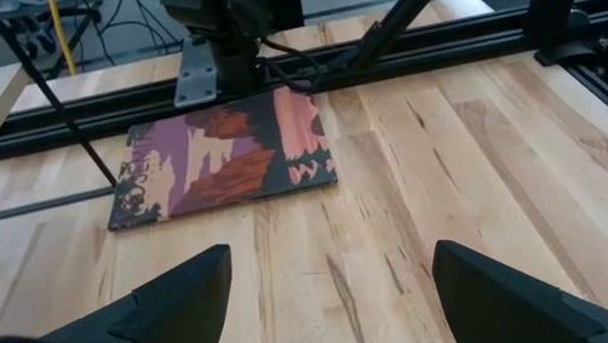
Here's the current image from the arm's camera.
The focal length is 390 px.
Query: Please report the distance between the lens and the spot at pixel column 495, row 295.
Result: Around 3.1 inches
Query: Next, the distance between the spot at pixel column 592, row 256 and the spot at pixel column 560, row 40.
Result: Around 11.8 inches
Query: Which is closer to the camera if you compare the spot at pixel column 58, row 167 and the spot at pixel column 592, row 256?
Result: The spot at pixel column 592, row 256
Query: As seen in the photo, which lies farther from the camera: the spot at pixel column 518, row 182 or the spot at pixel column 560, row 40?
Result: The spot at pixel column 560, row 40
